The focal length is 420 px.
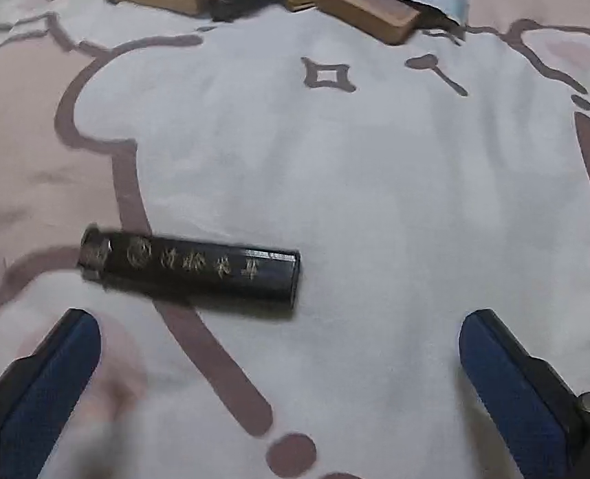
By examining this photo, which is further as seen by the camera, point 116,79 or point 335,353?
point 116,79

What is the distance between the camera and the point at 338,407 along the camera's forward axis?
0.117m

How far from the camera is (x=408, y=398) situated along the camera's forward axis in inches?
4.61

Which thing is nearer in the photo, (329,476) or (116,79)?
(329,476)

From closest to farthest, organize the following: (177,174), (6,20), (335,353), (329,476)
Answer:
(329,476) < (335,353) < (177,174) < (6,20)

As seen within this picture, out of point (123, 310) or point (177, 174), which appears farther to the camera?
point (177, 174)

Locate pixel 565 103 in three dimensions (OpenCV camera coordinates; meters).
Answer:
(0.151, -0.071, 0.192)

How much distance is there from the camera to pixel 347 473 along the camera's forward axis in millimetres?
105

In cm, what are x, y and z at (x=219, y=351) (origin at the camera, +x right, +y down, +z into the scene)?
(-2.3, 3.5, 12.7)

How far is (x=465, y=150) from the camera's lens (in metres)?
0.171

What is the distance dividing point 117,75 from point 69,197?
88 millimetres

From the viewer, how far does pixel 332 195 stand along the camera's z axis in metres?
0.157

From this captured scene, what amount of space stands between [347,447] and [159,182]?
119 millimetres

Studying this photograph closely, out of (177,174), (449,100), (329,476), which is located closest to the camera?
(329,476)

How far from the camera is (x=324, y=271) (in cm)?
14.1

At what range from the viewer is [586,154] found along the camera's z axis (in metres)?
0.170

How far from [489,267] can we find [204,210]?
0.348 ft

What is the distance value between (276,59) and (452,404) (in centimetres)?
18.1

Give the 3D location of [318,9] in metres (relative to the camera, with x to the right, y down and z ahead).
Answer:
(0.016, -0.145, 0.241)

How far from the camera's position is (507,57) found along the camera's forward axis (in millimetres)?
218

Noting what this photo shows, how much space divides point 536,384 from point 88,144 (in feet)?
0.630

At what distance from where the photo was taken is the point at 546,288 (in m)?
0.135

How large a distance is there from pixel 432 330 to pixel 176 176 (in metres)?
0.111
